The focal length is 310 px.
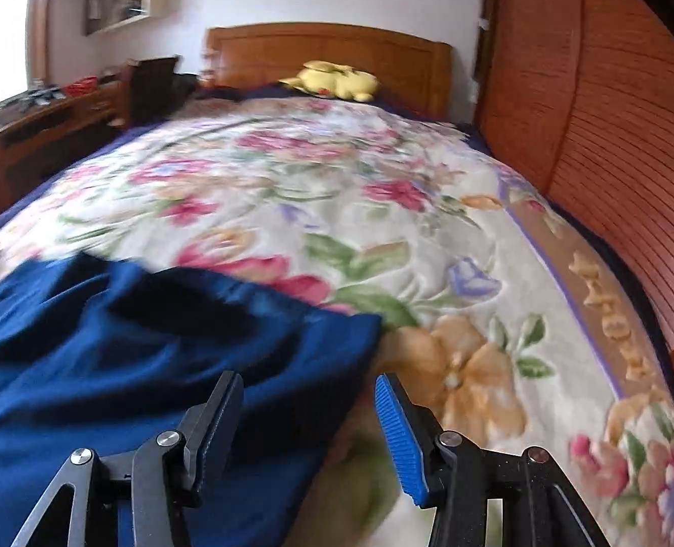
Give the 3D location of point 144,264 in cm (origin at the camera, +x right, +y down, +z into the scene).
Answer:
(-21.2, -1.4, 29.8)

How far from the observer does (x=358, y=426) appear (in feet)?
0.625

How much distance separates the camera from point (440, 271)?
346 millimetres

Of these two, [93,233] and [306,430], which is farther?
[93,233]

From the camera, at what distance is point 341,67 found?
136.1 cm

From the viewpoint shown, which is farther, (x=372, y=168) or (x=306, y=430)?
(x=372, y=168)

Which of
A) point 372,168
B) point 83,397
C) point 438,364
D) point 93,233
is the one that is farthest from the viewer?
point 372,168

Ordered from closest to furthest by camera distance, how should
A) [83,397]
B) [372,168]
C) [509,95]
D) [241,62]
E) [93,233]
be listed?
[83,397], [93,233], [372,168], [509,95], [241,62]

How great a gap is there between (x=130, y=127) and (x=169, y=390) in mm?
1341

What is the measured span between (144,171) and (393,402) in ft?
2.205

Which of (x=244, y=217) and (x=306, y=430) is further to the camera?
(x=244, y=217)

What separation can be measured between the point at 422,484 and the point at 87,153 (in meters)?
1.853

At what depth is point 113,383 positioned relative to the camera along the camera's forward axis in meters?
0.159

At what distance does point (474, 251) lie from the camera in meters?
0.394

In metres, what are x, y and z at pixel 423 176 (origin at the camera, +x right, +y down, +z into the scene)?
(0.187, -0.210, 0.627)

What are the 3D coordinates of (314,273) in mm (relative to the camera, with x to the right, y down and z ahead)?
(-23, 0, 319)

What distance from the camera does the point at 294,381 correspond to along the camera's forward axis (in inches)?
7.37

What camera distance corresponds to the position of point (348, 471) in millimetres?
167

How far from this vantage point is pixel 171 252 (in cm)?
32.3

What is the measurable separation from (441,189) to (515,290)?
0.305 meters

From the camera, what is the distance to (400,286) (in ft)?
1.025

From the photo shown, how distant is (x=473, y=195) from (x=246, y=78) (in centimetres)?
153.5

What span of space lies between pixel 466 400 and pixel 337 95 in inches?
58.27
